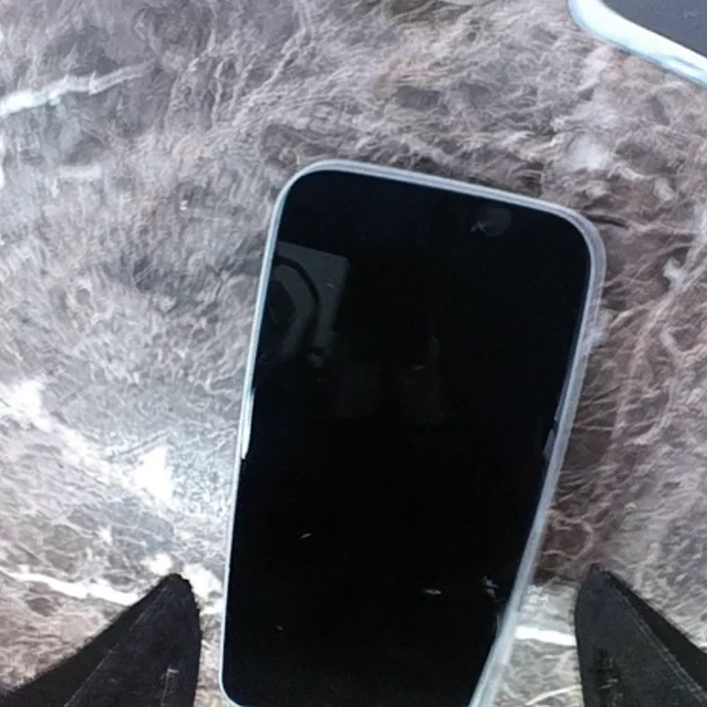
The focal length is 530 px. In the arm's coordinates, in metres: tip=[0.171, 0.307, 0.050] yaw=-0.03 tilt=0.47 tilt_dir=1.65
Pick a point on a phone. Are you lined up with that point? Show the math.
Phone: at (426, 302)
Spot straight below the gripper: (396, 554)
Offset right in the picture ≈ 0.007 m
Offset up in the picture ≈ 0.061 m
Picture right, in the arm's axes = (cos(yaw), sin(yaw)) = (cos(-0.03), sin(-0.03)) = (1.000, -0.030)
Picture up, in the arm's axes = (-sin(yaw), cos(yaw)) = (0.030, 1.000)
Move = offset right × picture right + offset up × picture up = 0.007 × (1.000, -0.030) + 0.061 × (0.030, 1.000) = (0.009, 0.061) m
New position = tip + move = (0.171, 0.307) + (0.009, 0.061) = (0.180, 0.368) m
Distance to move = √(0.009² + 0.061²) = 0.062 m
Lined up (within 0.02 m)? 0.062 ≥ 0.02, so no
